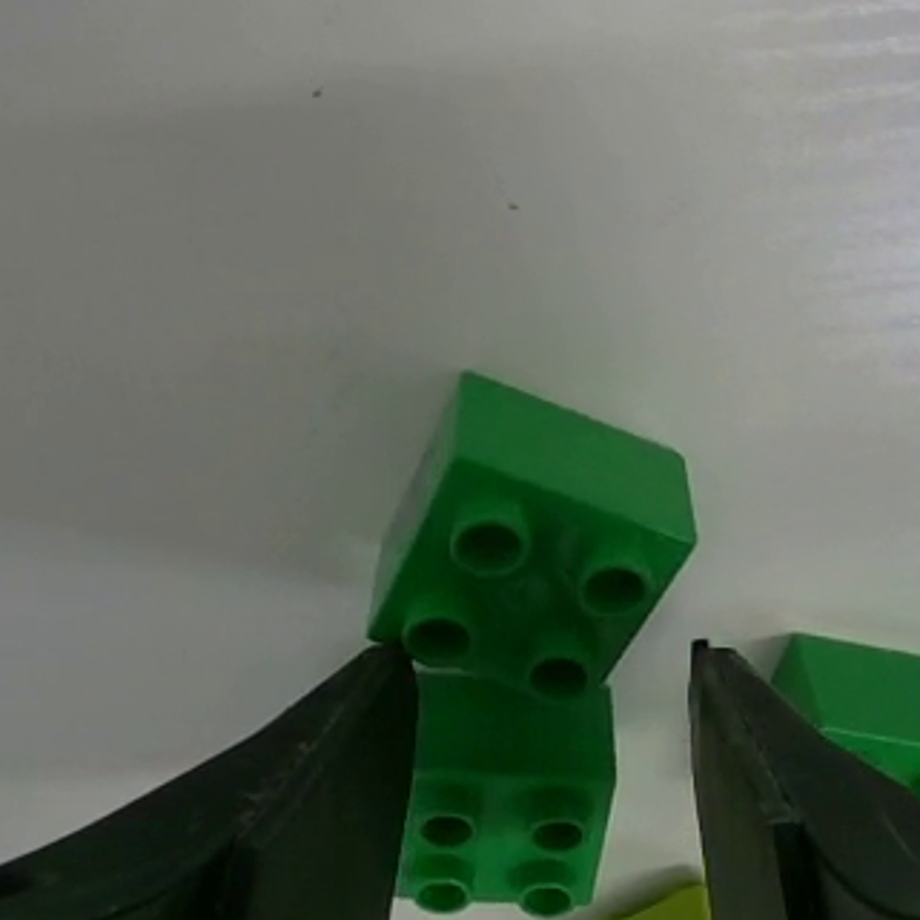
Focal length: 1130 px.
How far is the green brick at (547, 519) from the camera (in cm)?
14.4
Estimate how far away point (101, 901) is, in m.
0.07
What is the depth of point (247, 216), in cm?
12.8
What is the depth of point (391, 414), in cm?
14.4
